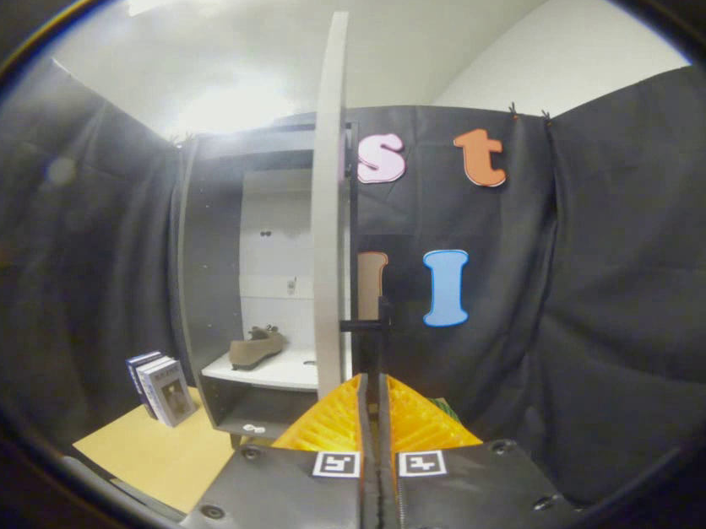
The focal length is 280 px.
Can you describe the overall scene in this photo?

A gripper with orange fingers and black-and-white square markers points toward an open cabinet with a brown shoe inside. Books stand on a yellowish surface to the left, and colourful letters hang on black curtains behind. A bright light glows near the ceiling.

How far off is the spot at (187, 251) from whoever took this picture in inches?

20.8 inches from the camera.

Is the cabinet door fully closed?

No, the cabinet door is open.

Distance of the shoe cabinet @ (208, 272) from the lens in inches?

Close to 24.4 inches.

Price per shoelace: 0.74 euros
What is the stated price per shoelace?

The stated price is 0.74 euros per shoelace.

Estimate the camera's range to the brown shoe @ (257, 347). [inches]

I'd estimate 23.7 inches.

